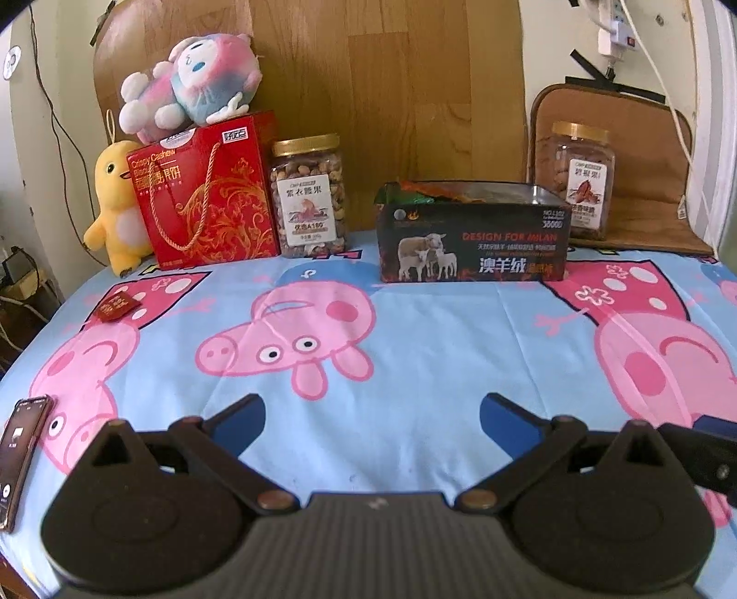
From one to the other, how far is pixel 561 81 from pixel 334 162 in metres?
0.391

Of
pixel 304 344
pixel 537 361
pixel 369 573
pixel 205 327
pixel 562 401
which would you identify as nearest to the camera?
pixel 369 573

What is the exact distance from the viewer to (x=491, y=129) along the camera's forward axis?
45.6 centimetres

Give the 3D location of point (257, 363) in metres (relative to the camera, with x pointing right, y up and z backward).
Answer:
(-0.097, -0.038, -0.263)

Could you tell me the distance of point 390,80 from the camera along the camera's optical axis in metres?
0.421

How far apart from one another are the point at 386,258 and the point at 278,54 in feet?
1.241

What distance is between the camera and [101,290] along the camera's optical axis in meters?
0.415

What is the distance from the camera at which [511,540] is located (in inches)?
1.76

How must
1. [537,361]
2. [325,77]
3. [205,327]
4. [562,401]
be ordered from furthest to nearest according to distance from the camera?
[325,77], [205,327], [537,361], [562,401]

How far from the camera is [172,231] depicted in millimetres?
415

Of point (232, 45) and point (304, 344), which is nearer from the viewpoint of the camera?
point (304, 344)

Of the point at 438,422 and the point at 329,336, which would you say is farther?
the point at 329,336

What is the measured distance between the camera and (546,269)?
328mm

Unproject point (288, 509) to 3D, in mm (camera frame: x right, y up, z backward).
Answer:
(-16, -36, -54)

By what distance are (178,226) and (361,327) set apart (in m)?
0.321

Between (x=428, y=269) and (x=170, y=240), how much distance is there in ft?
1.165

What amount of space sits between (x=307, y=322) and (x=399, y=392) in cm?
11.8

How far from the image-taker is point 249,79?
341 mm

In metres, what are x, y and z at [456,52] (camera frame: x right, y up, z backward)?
(0.116, 0.387, -0.385)

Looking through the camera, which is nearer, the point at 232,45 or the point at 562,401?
the point at 562,401

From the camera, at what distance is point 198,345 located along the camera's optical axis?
0.938 ft

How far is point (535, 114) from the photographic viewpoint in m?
0.423

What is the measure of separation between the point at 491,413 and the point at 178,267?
48.3 cm
